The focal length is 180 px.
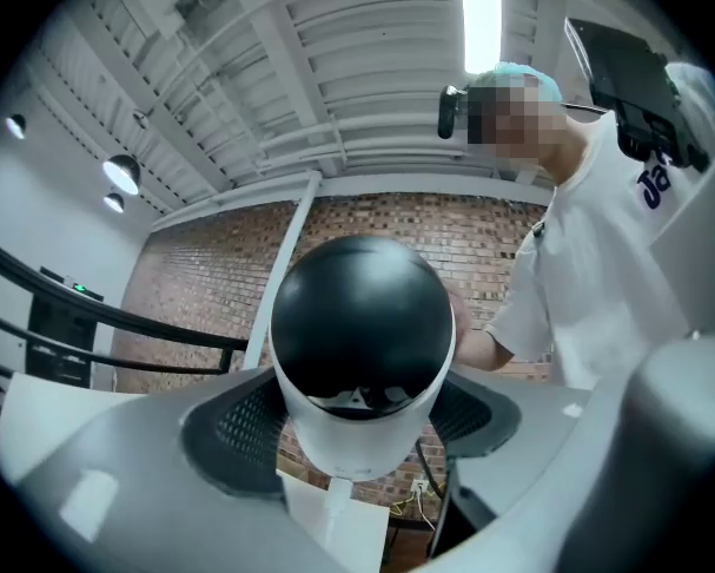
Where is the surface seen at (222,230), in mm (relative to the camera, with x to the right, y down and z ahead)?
(-1708, -693, 1869)

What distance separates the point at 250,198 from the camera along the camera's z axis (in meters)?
1.92

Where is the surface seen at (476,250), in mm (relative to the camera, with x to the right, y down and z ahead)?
(823, -243, 1086)

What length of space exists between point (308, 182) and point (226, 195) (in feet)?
4.17

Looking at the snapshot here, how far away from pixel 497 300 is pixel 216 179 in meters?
3.56

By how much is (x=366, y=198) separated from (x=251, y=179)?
78.81 inches

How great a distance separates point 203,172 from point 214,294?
72.07 inches

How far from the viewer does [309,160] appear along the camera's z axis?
159.2 centimetres

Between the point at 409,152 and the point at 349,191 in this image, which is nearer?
the point at 409,152

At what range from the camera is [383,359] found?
49mm

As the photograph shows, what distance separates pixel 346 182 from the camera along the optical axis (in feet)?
5.23

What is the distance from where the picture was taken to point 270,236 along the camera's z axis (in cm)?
158.1

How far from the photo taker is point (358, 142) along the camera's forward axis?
1222mm

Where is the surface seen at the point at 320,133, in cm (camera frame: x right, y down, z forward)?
(-31.8, -132.3, 123.6)

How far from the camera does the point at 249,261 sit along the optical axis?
5.050 ft

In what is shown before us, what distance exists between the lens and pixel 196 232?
2.08 metres

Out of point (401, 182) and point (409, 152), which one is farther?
point (401, 182)

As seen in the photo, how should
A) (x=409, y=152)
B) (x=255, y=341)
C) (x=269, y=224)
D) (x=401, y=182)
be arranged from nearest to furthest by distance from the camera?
(x=255, y=341), (x=409, y=152), (x=401, y=182), (x=269, y=224)

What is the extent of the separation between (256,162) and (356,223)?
1393 mm

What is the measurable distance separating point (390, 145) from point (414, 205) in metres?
0.55

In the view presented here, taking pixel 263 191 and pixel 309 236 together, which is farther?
pixel 263 191

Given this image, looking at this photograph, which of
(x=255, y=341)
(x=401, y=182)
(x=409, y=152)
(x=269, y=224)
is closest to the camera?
(x=255, y=341)

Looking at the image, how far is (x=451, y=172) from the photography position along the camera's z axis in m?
1.62
